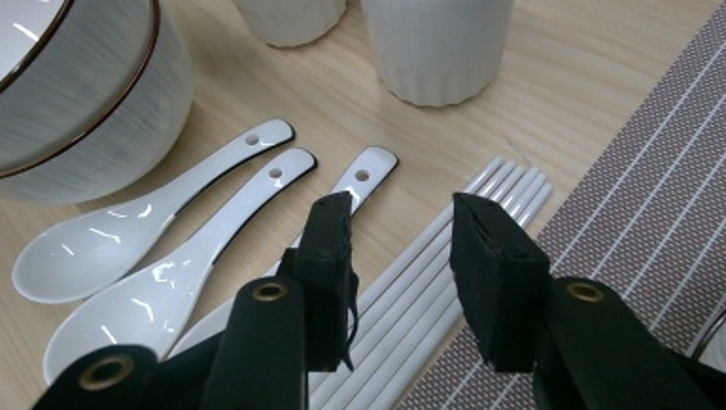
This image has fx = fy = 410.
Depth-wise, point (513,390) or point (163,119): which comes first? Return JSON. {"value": "point (513,390)"}
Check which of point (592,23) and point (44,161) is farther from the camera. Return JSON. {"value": "point (592,23)"}
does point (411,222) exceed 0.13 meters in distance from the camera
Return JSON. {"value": true}
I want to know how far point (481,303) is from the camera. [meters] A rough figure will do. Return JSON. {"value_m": 0.08}
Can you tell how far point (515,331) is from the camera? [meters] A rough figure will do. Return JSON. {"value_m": 0.07}
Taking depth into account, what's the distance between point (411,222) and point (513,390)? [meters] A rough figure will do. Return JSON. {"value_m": 0.07}
